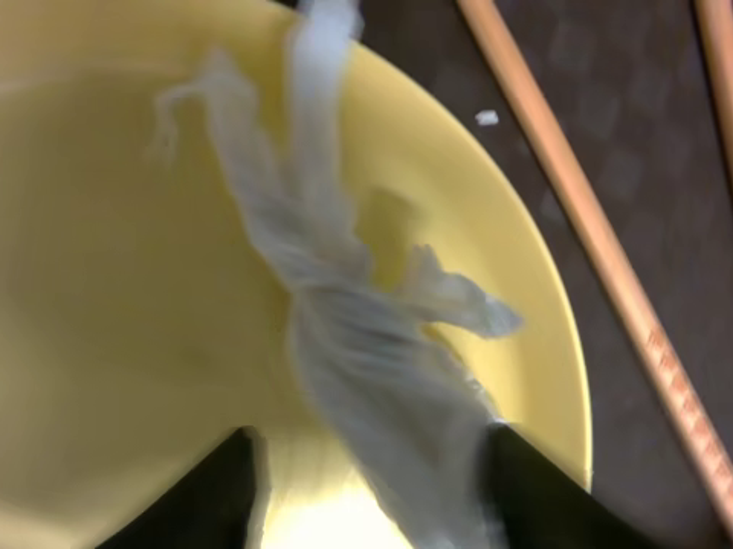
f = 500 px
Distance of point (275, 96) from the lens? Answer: Point (275, 96) sits about 9.9 centimetres away.
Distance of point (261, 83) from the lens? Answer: Point (261, 83) sits about 9.8 centimetres away.
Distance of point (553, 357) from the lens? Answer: Point (553, 357) sits about 10.8 centimetres away.
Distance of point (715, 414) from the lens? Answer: Point (715, 414) sits about 13.7 centimetres away.
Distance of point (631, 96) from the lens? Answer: Point (631, 96) sits about 12.9 centimetres away.
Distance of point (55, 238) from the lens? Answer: Point (55, 238) sits about 10.2 centimetres away.
